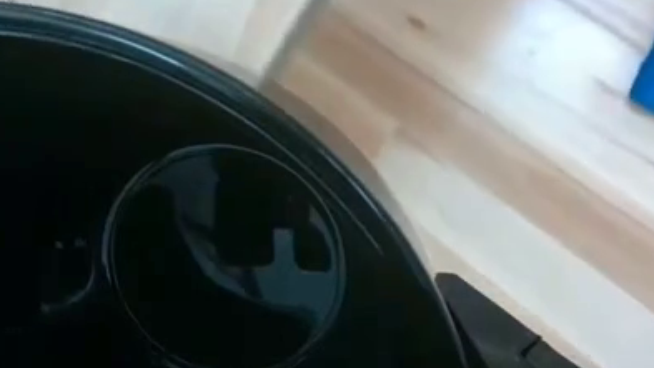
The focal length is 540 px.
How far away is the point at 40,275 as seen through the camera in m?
0.14

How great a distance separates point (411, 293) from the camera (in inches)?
3.04

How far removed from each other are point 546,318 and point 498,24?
17.7 cm

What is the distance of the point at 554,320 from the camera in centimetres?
30.4

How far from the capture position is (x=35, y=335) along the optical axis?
0.14m

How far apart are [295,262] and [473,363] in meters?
0.08

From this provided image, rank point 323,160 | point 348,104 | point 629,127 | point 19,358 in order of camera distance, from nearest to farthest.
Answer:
1. point 323,160
2. point 19,358
3. point 629,127
4. point 348,104

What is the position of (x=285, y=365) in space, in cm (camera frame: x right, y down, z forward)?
(-1.2, 5.1, 15.1)

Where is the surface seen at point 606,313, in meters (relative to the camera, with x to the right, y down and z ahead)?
(0.158, 0.073, 0.293)

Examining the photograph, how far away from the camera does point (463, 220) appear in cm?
32.7

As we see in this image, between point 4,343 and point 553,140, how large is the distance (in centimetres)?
28.0

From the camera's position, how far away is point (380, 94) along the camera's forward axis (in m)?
0.35

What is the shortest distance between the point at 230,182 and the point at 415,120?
0.21m

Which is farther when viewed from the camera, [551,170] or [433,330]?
[551,170]

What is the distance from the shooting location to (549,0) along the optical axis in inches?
12.13

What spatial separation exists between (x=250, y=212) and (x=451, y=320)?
0.08 m

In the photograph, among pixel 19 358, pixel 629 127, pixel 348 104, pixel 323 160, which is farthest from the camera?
pixel 348 104

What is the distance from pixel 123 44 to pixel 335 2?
1.018 feet

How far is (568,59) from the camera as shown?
0.997 feet

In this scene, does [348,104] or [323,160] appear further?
[348,104]

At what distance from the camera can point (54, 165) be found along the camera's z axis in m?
0.13

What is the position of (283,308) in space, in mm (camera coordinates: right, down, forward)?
(-12, 35, 151)

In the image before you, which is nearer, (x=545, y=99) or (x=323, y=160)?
(x=323, y=160)
